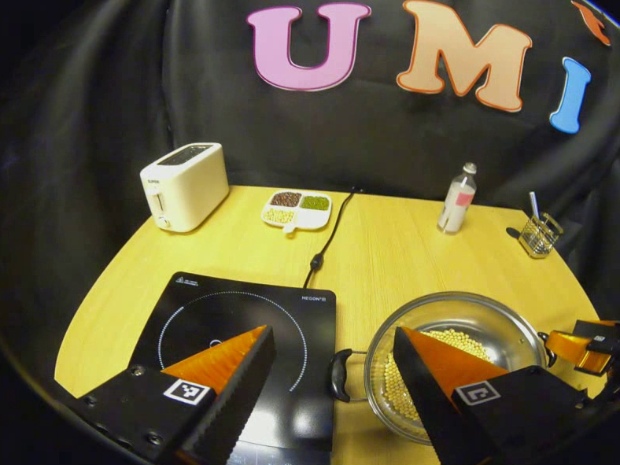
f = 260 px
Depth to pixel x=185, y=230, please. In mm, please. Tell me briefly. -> Roughly 518 mm.
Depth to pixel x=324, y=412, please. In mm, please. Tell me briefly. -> Roughly 203 mm.
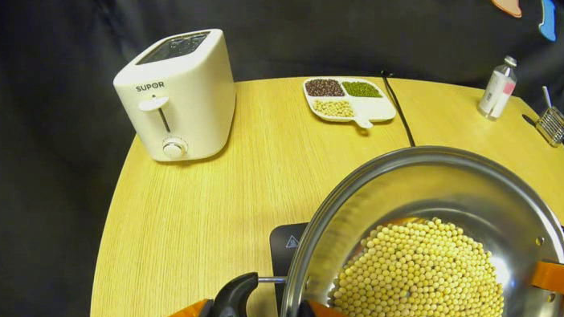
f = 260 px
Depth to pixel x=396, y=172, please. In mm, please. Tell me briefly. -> Roughly 162 mm.
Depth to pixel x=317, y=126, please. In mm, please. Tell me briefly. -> Roughly 405 mm.
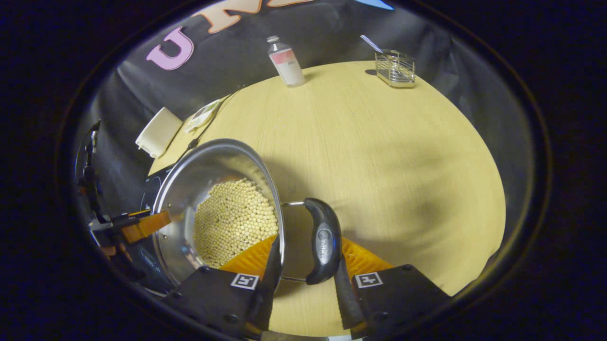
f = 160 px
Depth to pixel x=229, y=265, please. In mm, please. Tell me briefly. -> Roughly 74 mm.
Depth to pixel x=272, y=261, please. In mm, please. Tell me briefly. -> Roughly 87 mm.
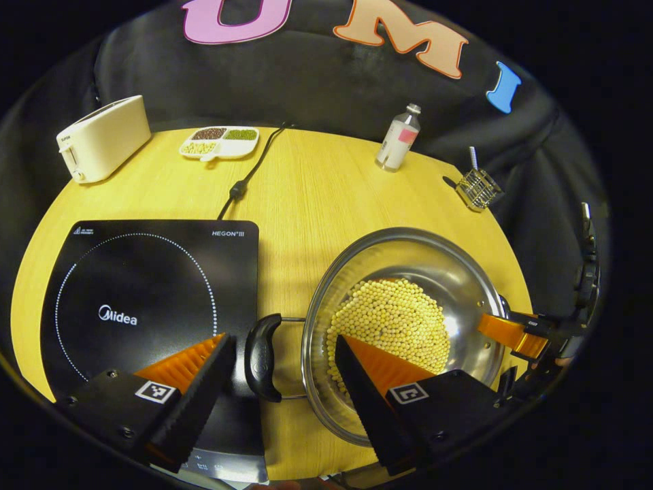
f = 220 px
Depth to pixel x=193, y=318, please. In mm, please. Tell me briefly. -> Roughly 141 mm.
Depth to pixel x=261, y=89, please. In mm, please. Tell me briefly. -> Roughly 391 mm.
